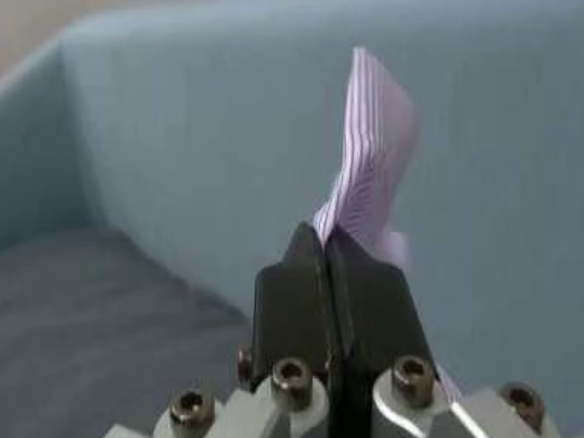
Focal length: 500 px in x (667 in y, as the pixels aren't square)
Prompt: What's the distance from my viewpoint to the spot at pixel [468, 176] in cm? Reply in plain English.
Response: The camera sees the spot at pixel [468, 176] at a depth of 48 cm.

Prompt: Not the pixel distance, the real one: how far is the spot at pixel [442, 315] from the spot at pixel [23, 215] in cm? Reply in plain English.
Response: The spot at pixel [23, 215] lies at a distance from the spot at pixel [442, 315] of about 102 cm.

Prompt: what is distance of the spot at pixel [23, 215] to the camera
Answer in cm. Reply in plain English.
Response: The estimated depth of the spot at pixel [23, 215] from the camera is 115 cm.

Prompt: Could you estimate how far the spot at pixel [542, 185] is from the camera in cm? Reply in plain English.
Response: The spot at pixel [542, 185] lies at roughly 43 cm from the camera.

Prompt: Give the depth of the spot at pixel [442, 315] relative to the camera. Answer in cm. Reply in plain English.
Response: The depth of the spot at pixel [442, 315] is 52 cm.

